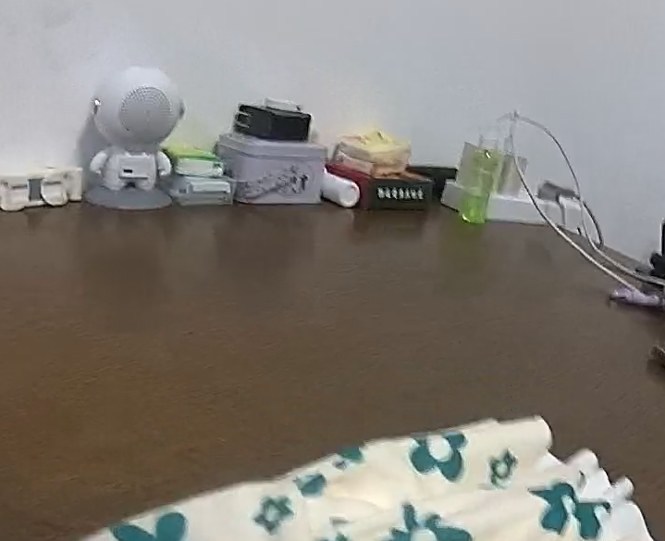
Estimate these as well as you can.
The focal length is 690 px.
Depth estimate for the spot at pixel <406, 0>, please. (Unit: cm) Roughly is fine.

83 cm

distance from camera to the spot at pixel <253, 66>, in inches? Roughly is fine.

29 in

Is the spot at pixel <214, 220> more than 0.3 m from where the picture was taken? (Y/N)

Y

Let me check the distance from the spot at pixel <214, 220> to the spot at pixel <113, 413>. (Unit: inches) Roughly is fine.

14 in

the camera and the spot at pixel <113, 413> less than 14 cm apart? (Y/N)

N

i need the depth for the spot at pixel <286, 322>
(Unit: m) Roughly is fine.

0.42 m

